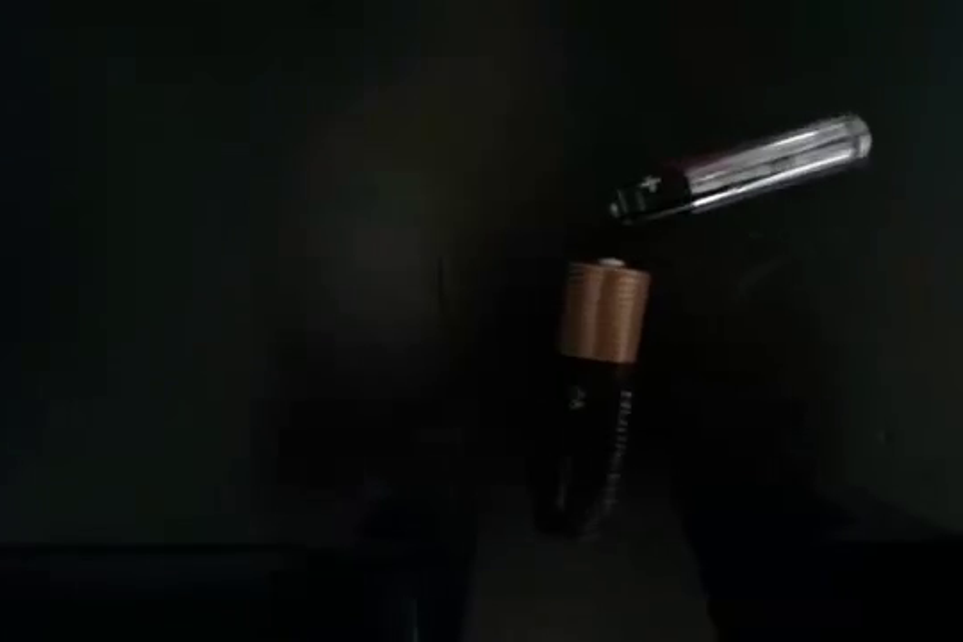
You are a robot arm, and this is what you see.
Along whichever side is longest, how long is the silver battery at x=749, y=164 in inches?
About 1.7 in

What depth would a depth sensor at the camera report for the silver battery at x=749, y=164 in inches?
About 3.7 in

